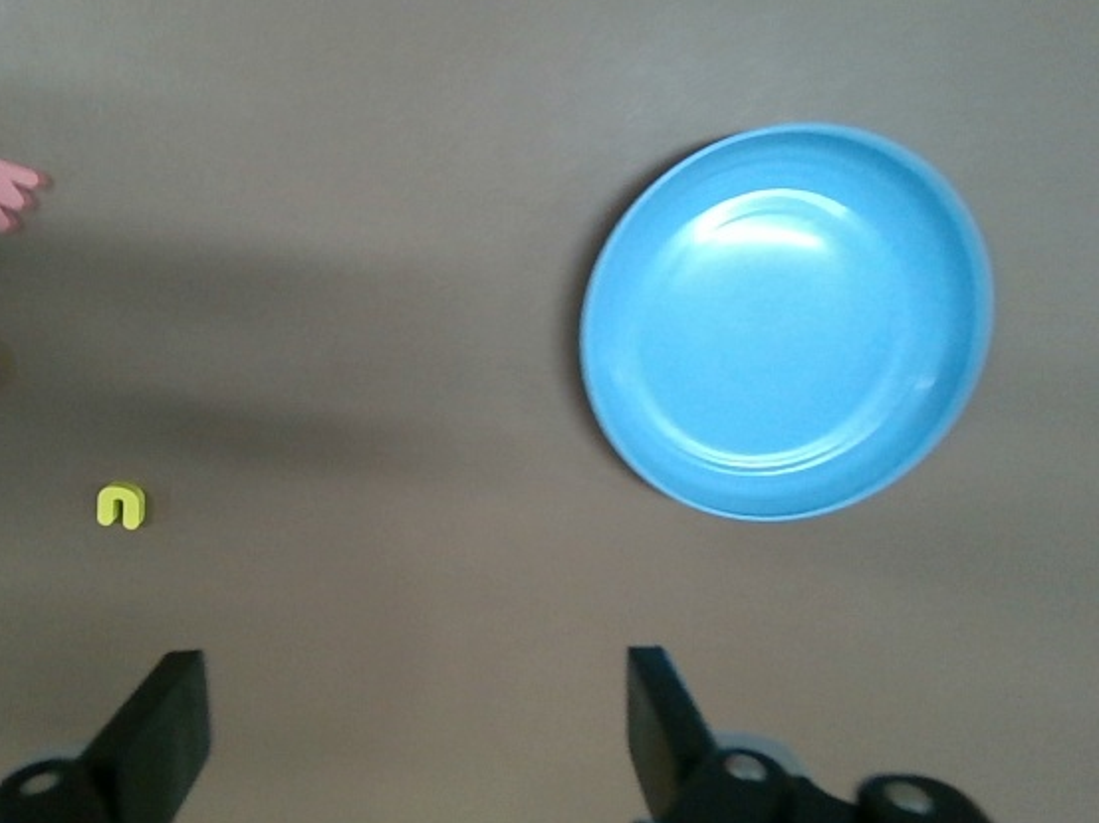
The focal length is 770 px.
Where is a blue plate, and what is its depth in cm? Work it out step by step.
Location: (788, 310)
Edge pixels: (582, 322), (990, 322)
Size in the image = 990 − 582 = 408 px
Real size ≈ 19.8 cm
Depth = focal length × real size ÷ size in the image = 770 × 19.8 ÷ 408 = 37.4 cm
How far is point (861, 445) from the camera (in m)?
0.401
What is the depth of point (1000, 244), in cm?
38.8
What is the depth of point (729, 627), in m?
0.441
